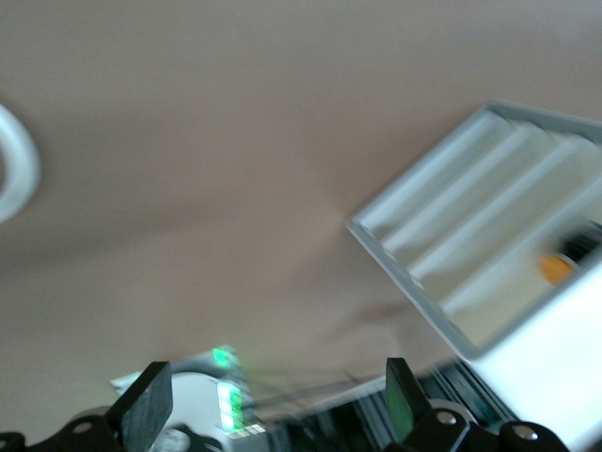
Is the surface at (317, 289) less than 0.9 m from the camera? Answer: Yes
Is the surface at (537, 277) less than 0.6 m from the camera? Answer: Yes
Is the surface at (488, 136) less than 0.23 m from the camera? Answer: No
